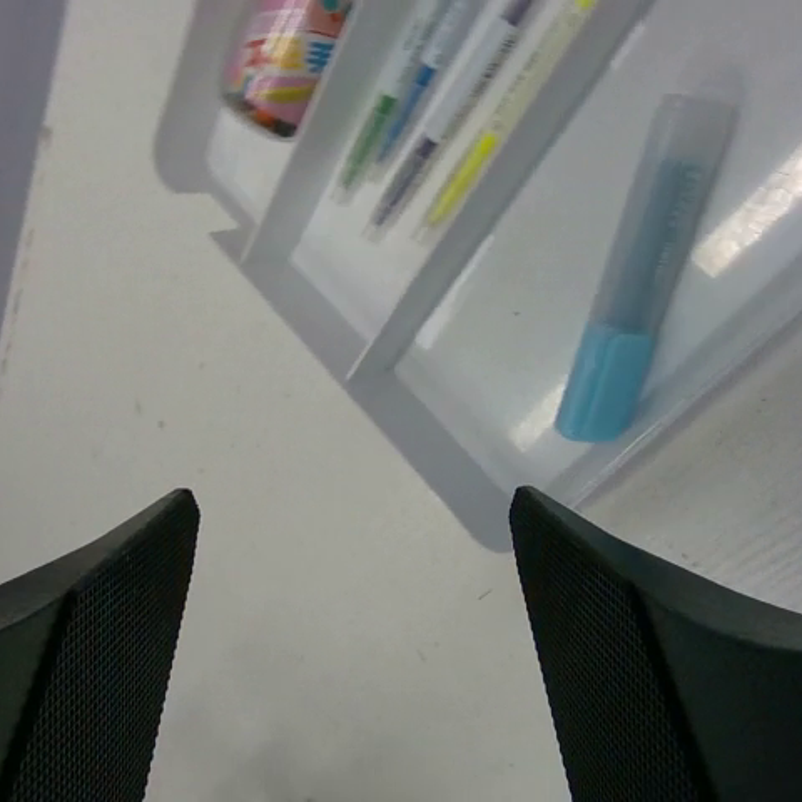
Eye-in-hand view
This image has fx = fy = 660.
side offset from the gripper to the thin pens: 3.9 cm right.
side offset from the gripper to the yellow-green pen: 4.8 cm right.
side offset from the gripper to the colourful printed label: 3.0 cm left.
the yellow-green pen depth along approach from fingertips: 16.0 cm.
